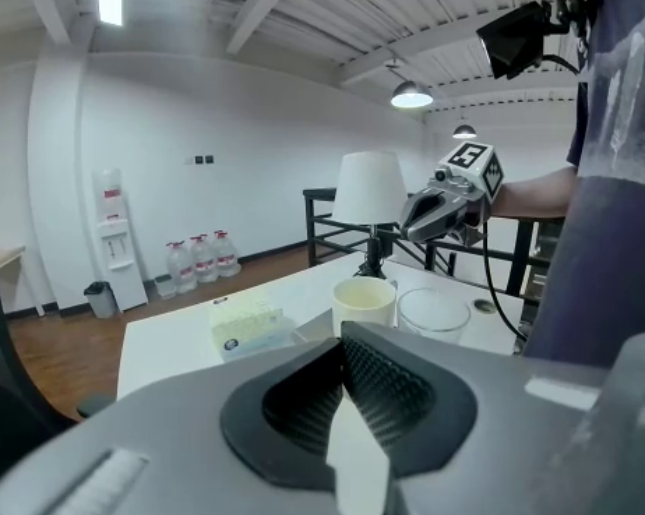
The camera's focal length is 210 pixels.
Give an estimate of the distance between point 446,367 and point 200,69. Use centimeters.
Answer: 295.2 cm.
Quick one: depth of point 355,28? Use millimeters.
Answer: 1555 mm.
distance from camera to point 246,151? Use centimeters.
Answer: 224.3 cm.
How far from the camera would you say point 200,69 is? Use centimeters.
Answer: 159.7 cm.
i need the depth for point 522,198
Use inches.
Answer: 10.3 in.
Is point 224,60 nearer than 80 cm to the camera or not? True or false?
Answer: False.
